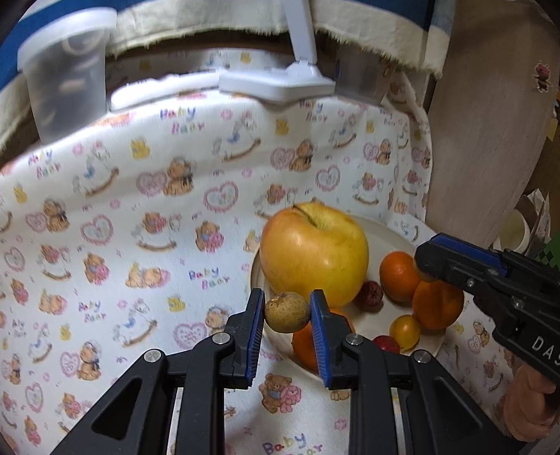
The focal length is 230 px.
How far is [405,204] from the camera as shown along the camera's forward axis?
0.366m

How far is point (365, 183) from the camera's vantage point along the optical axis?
28.8 centimetres

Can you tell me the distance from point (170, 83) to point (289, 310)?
22.9 centimetres

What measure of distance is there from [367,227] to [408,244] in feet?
0.181

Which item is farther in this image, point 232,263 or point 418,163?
point 418,163

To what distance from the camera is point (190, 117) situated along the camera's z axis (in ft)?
0.536

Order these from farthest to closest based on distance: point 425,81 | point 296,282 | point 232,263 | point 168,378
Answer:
point 425,81 > point 232,263 > point 296,282 > point 168,378

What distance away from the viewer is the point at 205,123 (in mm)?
172

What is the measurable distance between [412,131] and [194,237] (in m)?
0.363

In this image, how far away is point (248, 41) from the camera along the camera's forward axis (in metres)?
0.232

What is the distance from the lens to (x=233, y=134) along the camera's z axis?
0.625ft

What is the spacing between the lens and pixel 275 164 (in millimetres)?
233

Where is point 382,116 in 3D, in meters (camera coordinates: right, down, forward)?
(0.139, -0.154, 0.265)

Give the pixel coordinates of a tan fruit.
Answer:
[286,312]

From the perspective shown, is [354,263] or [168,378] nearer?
[168,378]

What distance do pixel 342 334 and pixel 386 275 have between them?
13.2 cm

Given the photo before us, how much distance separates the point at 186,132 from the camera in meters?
0.169

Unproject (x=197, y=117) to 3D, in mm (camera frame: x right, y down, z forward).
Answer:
(-69, -92, 167)
